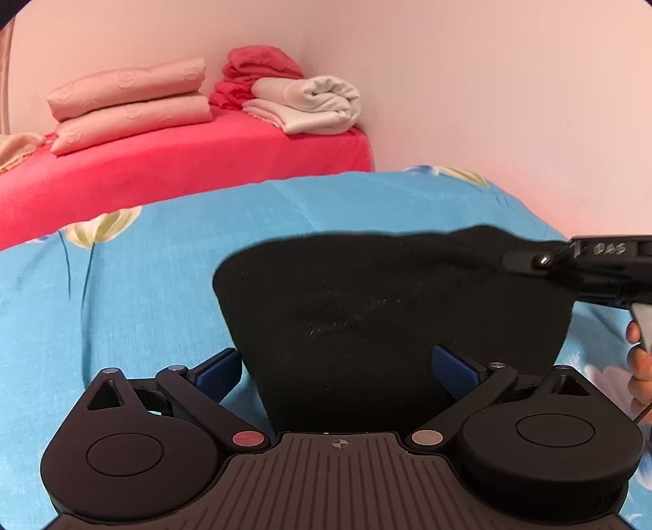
What's the camera's distance to the rolled cream towel @ (310,104)?
Approximately 27.5 in.
the blue floral bedsheet @ (122,294) vs point (218,200), which is further away
The farther one is point (218,200).
Does the red-covered bed @ (183,171) lie farther from the camera than point (507,223)? Answer yes or no.
Yes.
What is the direct line distance between point (429,31) and the blue floral bedsheet @ (122,294)?
I'd say 35.1 in.
With point (508,389) as zero, what's the depth of point (429,31)?
Looks like 20.3 in.
Let me know the depth of point (122,332).
That's 6.5 in.
Using depth, how far is point (507,223) from point (122,332)?
17.9 in or so.
is point (106,290) further away than 3 in from cam
Answer yes or no.
Yes.
